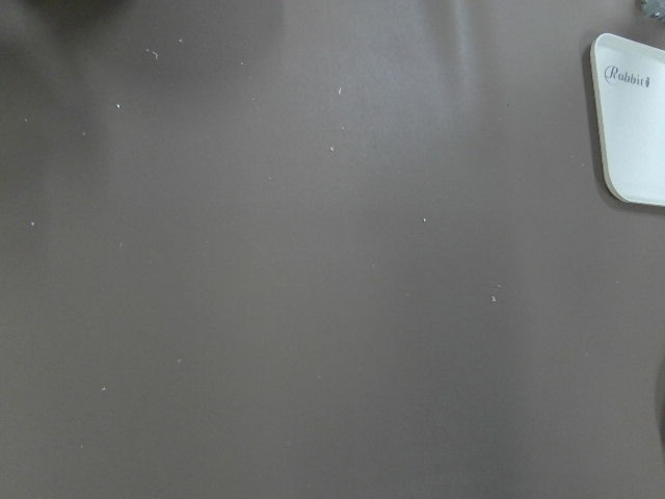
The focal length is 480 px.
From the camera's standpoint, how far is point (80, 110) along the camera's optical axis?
36.8 centimetres

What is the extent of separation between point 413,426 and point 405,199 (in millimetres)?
211

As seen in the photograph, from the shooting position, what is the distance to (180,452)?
0.36 meters

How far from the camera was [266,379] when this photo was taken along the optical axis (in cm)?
39.1

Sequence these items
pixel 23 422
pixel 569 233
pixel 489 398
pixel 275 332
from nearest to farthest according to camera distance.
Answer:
pixel 23 422
pixel 275 332
pixel 489 398
pixel 569 233

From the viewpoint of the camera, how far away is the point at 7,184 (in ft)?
1.12

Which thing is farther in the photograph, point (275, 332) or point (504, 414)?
point (504, 414)

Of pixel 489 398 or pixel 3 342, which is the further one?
pixel 489 398

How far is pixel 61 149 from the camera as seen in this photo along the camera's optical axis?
0.36 meters

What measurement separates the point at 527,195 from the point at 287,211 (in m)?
0.28

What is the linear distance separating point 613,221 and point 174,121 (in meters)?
0.51

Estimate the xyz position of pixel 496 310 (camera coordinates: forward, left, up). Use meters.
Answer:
(0.491, -0.165, -0.059)

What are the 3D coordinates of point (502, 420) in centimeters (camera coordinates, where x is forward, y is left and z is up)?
(47.3, -16.6, -16.5)

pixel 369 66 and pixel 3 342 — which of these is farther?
pixel 369 66

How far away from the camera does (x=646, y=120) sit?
633mm

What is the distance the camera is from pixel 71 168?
36.0cm

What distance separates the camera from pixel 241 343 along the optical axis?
0.39 metres

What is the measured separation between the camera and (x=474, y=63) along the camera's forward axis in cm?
53.2

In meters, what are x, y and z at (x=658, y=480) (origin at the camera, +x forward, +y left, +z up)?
(0.542, -0.368, -0.258)

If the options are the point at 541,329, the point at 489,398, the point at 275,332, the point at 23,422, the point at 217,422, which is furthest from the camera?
the point at 541,329

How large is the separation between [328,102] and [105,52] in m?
0.19

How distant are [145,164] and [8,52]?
12.5cm

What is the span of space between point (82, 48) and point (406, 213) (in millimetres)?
307
